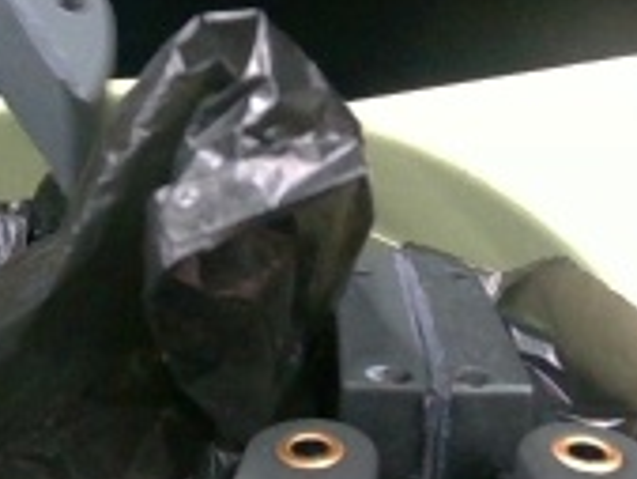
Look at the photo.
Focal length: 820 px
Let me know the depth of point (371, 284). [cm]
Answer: 10.1 cm.
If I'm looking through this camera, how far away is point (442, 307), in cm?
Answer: 9.4 cm.
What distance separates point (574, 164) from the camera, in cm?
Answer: 50.9 cm.
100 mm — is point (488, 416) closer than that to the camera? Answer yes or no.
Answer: Yes.
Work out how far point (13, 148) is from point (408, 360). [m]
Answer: 0.173 m.
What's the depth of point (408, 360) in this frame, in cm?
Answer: 8.3 cm.
